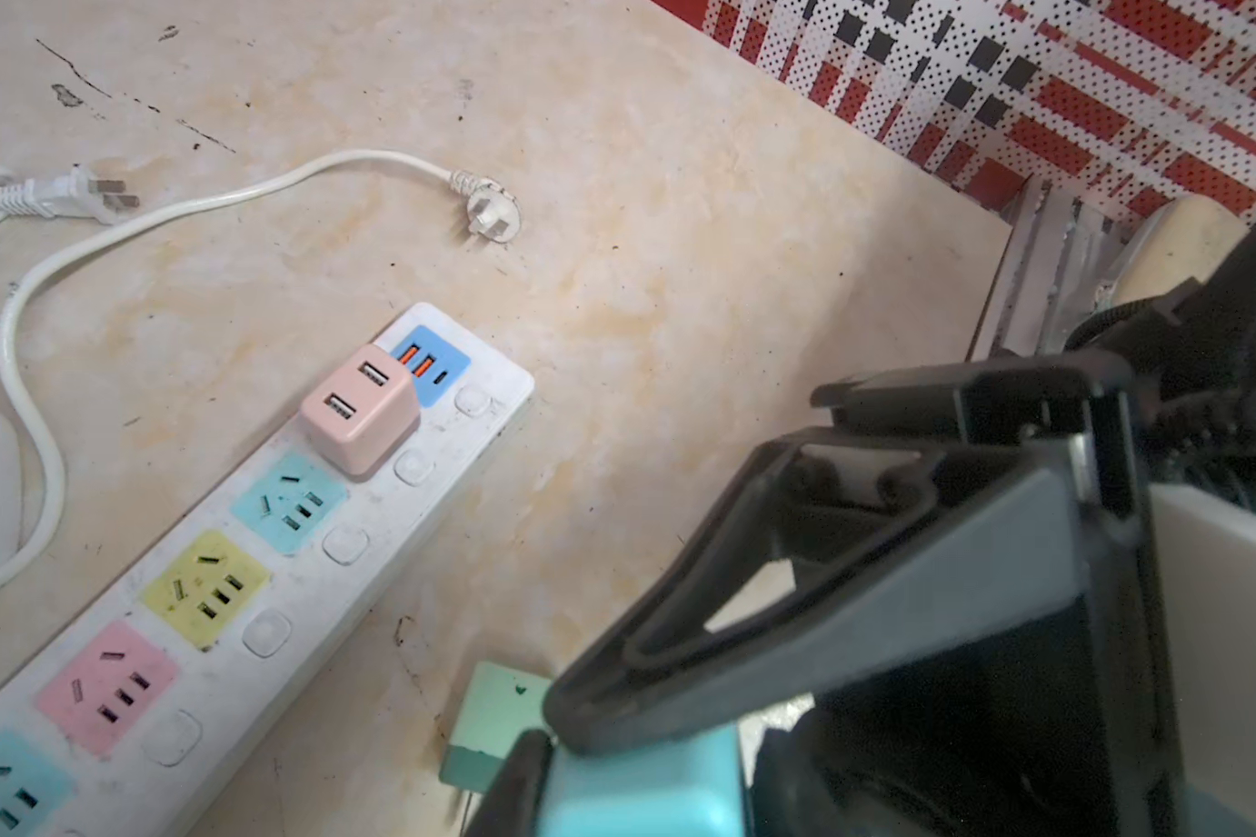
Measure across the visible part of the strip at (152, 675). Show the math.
Real span ≈ 8.2 cm
Edge pixels: (89, 607), (239, 768)
Span in pixels = √((239 − 89)² + (768 − 607)²) = 220 px
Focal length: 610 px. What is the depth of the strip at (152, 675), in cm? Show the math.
Distance = focal length × real span / span in pixels = 610 × 8.2 / 220 = 22.7 cm
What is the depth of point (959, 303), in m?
0.46
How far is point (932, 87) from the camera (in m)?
0.54
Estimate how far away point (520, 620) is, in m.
0.30
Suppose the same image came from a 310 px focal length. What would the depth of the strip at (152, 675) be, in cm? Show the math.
Distance = focal length × real span / span in pixels = 310 × 8.2 / 220 = 11.6 cm
